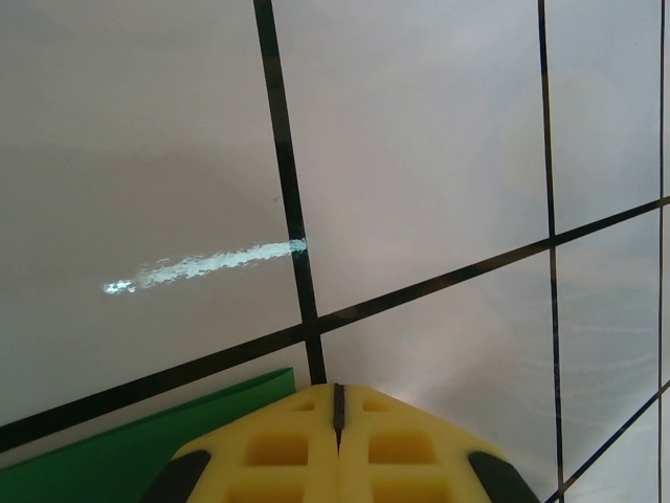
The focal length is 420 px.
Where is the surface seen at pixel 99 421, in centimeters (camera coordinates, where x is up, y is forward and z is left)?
(-2.8, 6.9, 3.9)

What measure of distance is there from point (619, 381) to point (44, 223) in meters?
0.223

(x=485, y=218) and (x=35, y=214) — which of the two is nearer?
(x=35, y=214)

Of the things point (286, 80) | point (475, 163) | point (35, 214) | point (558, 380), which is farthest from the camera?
point (558, 380)

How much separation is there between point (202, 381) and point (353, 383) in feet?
0.120

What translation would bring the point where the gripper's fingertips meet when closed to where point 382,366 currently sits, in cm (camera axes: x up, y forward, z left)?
(0.6, 1.0, -1.1)

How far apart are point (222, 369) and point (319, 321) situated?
2.3cm

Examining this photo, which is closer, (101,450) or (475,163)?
(101,450)

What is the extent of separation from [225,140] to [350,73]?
0.034 m

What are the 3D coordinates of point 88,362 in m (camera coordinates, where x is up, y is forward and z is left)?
(-0.018, 0.067, 0.040)

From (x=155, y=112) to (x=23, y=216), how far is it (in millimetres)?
26

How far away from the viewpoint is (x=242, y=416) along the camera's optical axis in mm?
83

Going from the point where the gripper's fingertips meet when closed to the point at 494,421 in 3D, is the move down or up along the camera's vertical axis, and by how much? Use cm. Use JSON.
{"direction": "down", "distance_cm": 2.0}

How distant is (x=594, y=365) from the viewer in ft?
0.561

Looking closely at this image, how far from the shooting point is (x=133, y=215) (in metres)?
0.070

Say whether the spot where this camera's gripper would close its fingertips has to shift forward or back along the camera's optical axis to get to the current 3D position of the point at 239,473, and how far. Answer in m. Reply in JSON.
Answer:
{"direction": "back", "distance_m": 0.035}

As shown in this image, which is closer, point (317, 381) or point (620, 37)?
point (317, 381)

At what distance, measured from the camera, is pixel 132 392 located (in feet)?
0.235

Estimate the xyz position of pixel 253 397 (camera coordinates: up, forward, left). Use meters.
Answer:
(-0.029, 0.084, 0.016)

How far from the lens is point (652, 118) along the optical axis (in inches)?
7.34

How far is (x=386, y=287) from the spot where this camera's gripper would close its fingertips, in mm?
30

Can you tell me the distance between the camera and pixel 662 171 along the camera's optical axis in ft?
0.647

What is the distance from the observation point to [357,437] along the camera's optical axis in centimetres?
6.8

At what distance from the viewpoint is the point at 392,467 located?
6.0 centimetres

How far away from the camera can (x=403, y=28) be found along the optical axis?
10.0cm

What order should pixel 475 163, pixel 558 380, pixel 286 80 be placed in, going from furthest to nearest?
pixel 558 380 > pixel 475 163 > pixel 286 80

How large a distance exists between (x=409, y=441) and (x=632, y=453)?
197 mm
